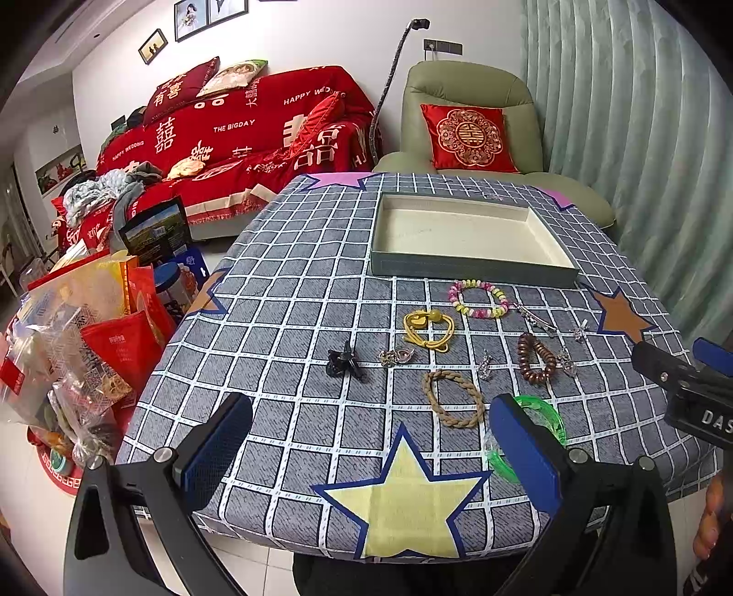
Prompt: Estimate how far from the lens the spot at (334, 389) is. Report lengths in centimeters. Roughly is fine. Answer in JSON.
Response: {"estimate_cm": 25}

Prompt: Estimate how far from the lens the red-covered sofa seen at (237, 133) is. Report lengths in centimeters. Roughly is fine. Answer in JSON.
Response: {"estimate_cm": 140}

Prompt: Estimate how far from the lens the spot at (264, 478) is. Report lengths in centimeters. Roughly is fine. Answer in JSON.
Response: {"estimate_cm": 18}

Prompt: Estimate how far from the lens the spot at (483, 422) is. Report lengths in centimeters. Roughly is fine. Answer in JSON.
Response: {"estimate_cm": 21}

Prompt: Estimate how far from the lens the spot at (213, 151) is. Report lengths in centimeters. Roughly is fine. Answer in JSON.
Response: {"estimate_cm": 144}

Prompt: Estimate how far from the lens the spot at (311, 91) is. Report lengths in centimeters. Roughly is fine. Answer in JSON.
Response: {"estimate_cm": 129}

